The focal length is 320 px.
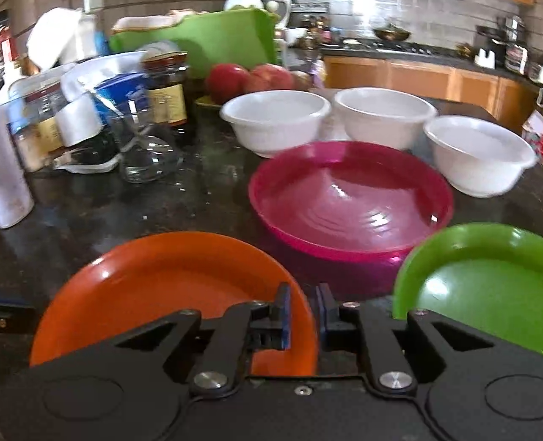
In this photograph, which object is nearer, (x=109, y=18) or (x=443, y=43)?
(x=109, y=18)

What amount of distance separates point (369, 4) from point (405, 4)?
0.35m

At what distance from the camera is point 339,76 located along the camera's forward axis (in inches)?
90.94

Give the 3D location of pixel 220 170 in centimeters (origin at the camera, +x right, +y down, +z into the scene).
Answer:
(-6.0, -5.8, 36.3)

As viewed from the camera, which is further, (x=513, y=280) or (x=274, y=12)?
(x=274, y=12)

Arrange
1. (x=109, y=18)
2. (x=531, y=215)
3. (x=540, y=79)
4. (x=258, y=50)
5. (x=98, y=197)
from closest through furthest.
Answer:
(x=531, y=215) → (x=98, y=197) → (x=258, y=50) → (x=109, y=18) → (x=540, y=79)

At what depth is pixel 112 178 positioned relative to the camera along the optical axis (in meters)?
0.37

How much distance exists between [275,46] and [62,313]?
627 mm

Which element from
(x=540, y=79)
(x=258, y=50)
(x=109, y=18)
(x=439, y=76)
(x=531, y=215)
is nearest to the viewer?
(x=531, y=215)

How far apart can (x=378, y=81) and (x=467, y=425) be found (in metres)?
2.62

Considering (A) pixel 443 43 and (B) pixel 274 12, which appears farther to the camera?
(A) pixel 443 43

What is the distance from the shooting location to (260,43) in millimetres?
591

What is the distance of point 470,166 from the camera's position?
9.84 inches

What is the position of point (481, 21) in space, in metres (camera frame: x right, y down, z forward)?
(1.933, -1.903, 2.057)

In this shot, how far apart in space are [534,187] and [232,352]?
1.348 ft

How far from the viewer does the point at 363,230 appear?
0.852ft

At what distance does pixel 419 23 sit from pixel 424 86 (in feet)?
2.58

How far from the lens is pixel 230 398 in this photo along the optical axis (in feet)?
0.17

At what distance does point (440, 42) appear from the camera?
2349 mm

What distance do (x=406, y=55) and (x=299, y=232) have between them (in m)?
2.43

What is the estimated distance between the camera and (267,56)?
61.6cm

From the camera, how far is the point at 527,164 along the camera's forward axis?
22.3 cm

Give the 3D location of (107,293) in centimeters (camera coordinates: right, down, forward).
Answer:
(-11.4, 5.0, 19.3)
